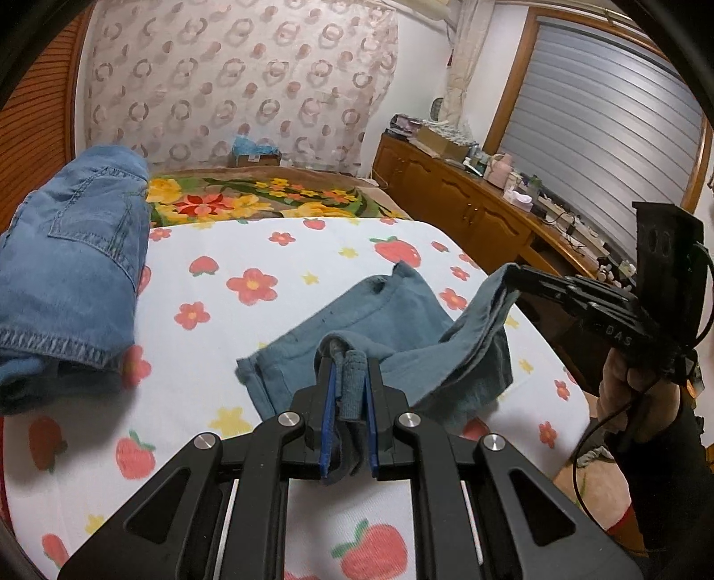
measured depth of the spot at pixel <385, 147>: 1.942 m
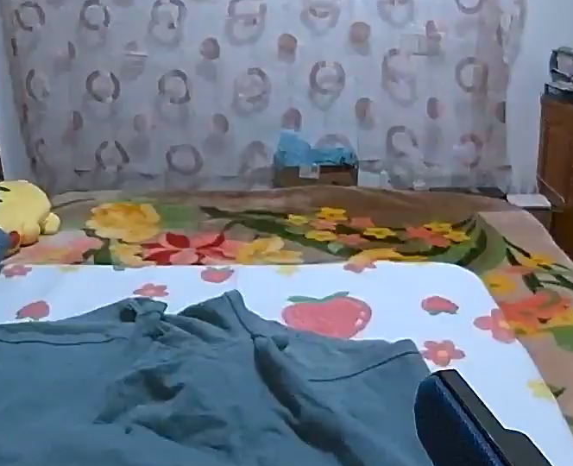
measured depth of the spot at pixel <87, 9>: 2.103 m
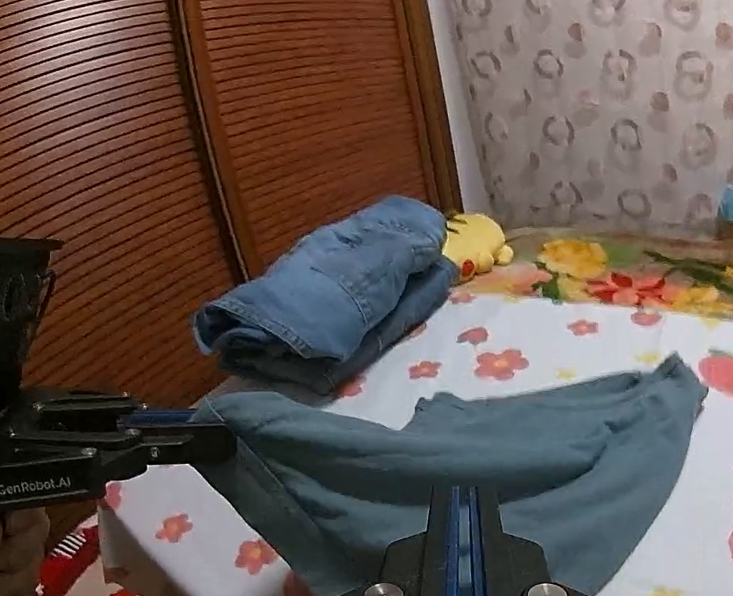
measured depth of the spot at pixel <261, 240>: 1.124 m
